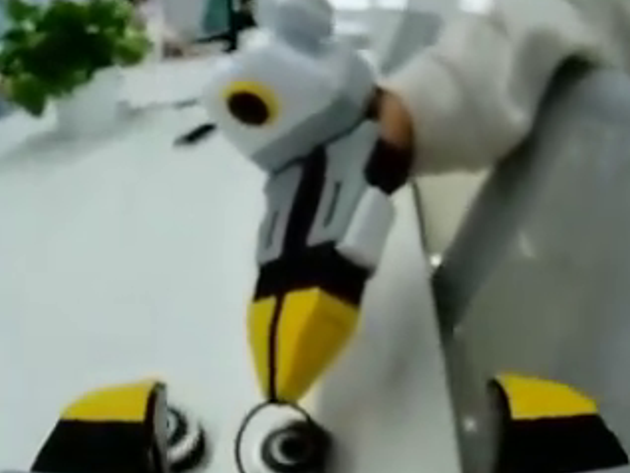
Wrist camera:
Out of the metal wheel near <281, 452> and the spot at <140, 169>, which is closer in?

metal wheel near <281, 452>

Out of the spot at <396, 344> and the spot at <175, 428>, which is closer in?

spot at <175, 428>

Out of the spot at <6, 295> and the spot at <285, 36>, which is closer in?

spot at <285, 36>

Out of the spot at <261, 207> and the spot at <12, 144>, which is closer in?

spot at <261, 207>

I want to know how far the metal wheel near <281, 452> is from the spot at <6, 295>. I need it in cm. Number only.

29.7

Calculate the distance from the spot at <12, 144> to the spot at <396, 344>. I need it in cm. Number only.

92.2

